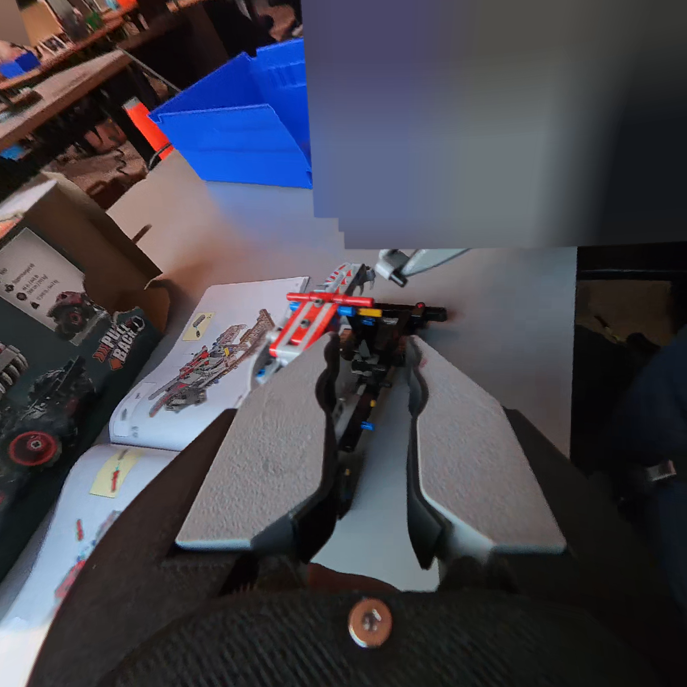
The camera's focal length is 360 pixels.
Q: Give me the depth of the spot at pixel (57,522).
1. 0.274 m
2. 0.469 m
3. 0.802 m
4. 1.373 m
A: 1.
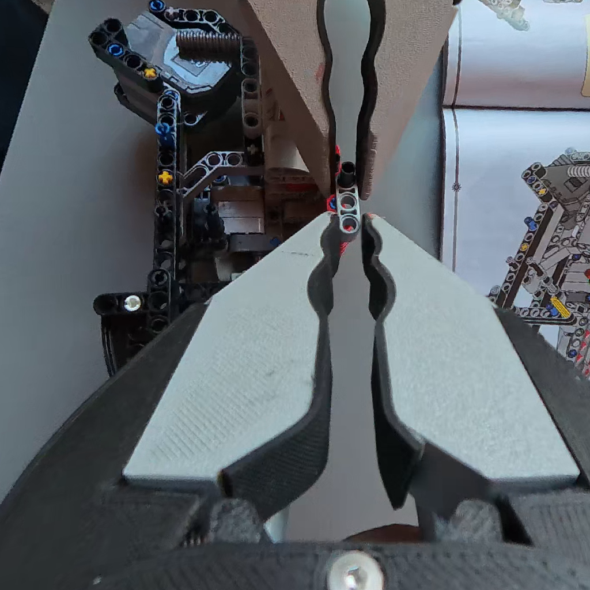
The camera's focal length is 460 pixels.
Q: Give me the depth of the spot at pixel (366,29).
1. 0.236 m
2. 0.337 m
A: 1.
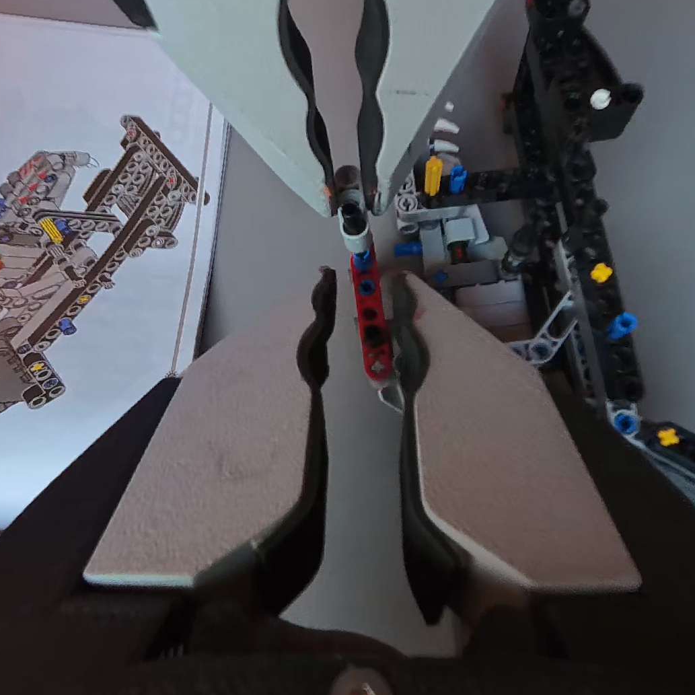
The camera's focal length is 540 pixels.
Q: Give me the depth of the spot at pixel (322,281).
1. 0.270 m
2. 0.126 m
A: 2.
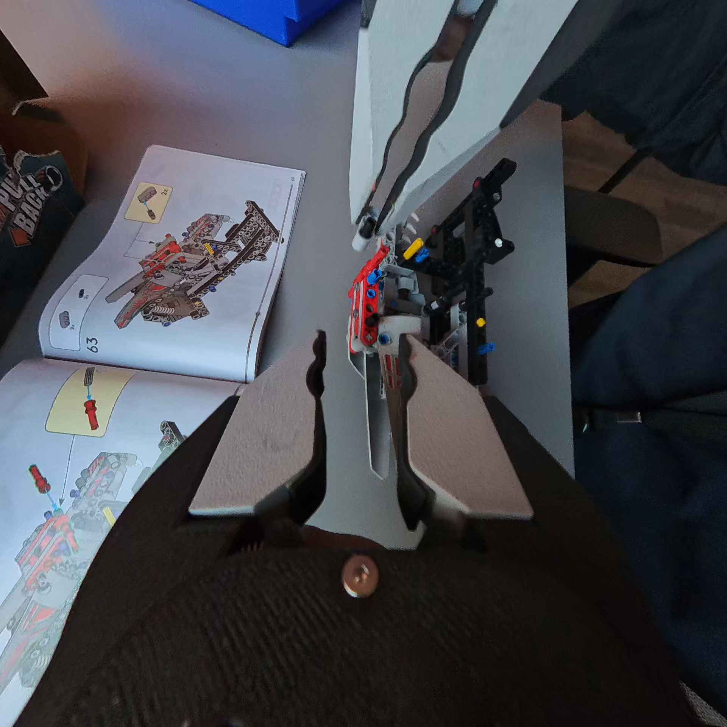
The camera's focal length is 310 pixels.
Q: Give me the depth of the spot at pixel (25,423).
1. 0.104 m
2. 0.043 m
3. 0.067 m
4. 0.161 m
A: 4.
